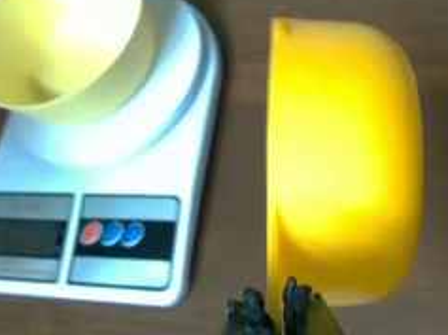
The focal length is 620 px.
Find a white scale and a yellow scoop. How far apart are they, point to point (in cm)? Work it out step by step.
White scale: at (87, 205), depth ≈ 37.9 cm
Yellow scoop: at (344, 112), depth ≈ 10.8 cm
Gap in the image plane ≈ 13.1 cm
Depth gap = 37.9 − 10.8 = 27.1 cm
Total distance = √(gap in the image plane² + depth gap²) = √(13.1² + 27.1²) = 30.1 cm
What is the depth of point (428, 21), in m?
0.400
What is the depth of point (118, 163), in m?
0.385
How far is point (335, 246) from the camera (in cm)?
10.6
